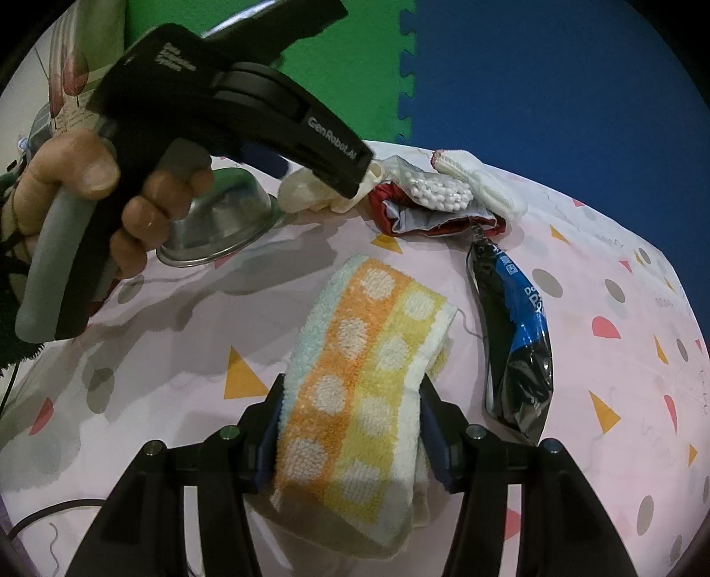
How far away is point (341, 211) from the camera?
0.715 feet

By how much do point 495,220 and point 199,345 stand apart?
0.22 meters

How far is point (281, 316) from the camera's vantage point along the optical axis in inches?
6.14

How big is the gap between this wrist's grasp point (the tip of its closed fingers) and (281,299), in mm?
69

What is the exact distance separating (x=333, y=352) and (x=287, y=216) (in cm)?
16.6

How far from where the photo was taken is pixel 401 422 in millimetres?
89

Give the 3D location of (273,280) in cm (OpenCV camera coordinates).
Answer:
(-5.1, -1.7, 17.6)

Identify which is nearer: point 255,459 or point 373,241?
point 255,459

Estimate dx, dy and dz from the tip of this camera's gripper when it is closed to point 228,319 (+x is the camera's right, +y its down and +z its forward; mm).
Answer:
(-75, -28, 25)

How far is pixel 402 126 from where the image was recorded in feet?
1.17

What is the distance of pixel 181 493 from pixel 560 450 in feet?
0.38

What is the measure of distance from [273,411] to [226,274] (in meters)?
0.13

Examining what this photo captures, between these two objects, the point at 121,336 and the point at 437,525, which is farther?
the point at 121,336

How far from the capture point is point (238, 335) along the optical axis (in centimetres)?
14.7

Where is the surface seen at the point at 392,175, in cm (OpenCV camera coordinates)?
(3.3, -10.1, 19.3)

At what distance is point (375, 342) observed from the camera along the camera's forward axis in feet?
0.35

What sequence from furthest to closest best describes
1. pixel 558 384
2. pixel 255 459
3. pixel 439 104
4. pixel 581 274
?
pixel 439 104 → pixel 581 274 → pixel 558 384 → pixel 255 459

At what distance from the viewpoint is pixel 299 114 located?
8.3 cm

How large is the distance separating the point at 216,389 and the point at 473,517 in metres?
0.13

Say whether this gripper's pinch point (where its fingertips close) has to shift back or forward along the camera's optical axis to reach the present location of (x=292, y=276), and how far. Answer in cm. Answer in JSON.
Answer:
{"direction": "forward", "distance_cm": 4.9}

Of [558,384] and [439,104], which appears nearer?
[558,384]

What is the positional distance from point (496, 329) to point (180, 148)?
0.586 ft

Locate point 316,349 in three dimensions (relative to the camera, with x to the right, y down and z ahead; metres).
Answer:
(-0.013, 0.016, 0.103)

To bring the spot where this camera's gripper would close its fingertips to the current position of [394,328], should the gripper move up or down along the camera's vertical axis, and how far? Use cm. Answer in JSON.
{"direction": "up", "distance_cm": 2.7}

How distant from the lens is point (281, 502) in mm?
70

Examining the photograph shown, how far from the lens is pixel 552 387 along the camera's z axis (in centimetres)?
9.7

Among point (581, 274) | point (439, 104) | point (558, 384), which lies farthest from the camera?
point (439, 104)
